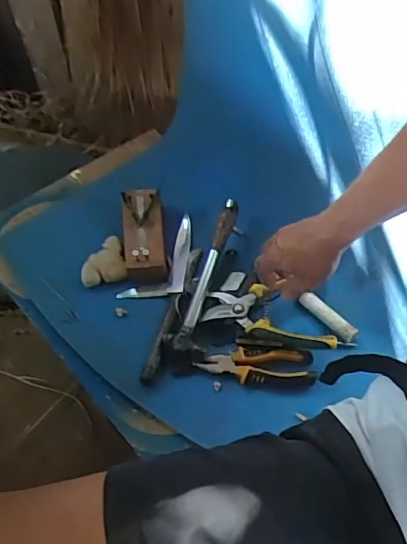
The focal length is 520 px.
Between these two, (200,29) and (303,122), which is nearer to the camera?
(303,122)

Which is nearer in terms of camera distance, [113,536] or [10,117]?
[113,536]

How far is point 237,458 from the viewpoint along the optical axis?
0.373 meters

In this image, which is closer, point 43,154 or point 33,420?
point 33,420

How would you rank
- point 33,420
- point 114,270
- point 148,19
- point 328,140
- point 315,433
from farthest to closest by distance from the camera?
point 148,19 → point 33,420 → point 114,270 → point 328,140 → point 315,433

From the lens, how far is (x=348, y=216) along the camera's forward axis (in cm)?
49.7

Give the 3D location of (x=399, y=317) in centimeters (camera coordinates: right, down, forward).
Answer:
(25.9, 6.0, 65.9)

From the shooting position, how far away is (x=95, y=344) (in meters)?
0.720

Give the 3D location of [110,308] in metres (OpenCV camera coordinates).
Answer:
(-0.127, 0.055, 0.748)

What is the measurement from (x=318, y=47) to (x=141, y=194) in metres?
0.320

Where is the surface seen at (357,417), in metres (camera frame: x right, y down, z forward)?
(0.119, 0.112, 0.378)

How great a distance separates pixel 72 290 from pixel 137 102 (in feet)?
1.457

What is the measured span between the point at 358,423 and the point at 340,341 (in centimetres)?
33.9

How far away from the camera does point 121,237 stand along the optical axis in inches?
30.78

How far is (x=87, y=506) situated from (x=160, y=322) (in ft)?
1.264

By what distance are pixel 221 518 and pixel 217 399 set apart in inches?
13.56

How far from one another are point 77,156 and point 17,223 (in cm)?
38.7

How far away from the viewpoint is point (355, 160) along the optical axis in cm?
62.8

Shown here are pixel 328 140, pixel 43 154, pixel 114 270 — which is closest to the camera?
pixel 328 140

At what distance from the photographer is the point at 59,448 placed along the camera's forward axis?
32.41 inches

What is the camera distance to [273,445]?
38.3 centimetres

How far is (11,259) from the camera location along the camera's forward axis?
2.622 ft

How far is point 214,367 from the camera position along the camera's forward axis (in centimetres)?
68.5
